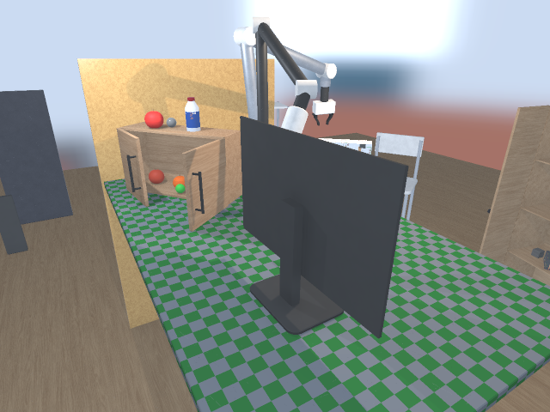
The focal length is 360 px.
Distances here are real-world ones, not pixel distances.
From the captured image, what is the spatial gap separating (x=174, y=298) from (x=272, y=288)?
26.1 cm

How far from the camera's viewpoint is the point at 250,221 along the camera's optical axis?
3.457ft

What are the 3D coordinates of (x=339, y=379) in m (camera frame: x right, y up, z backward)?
(0.128, -0.344, -0.703)

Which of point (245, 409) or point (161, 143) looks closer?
point (245, 409)

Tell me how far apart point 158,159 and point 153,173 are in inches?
3.75

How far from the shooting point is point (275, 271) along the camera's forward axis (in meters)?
1.051

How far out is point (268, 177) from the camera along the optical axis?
0.908 meters

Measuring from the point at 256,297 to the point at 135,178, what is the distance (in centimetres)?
86.9

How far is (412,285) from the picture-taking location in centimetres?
99.3

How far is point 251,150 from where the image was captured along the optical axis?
958mm

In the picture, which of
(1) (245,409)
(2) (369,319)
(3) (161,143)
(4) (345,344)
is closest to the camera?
(1) (245,409)

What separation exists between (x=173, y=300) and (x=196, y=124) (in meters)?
0.817

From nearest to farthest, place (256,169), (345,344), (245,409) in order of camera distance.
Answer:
1. (245,409)
2. (345,344)
3. (256,169)

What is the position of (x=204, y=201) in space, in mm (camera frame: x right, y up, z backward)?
(-260, 18, -1322)

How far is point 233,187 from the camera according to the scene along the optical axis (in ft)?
5.029

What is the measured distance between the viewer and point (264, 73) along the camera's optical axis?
1.265 m

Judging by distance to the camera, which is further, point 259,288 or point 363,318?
point 259,288

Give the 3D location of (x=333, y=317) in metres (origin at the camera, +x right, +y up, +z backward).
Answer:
(0.143, -0.270, -0.862)

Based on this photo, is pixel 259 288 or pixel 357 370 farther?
pixel 259 288

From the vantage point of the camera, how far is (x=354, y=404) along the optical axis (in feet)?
2.143

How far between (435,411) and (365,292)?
23.9cm

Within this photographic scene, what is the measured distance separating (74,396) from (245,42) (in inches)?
71.17

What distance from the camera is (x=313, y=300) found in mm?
912
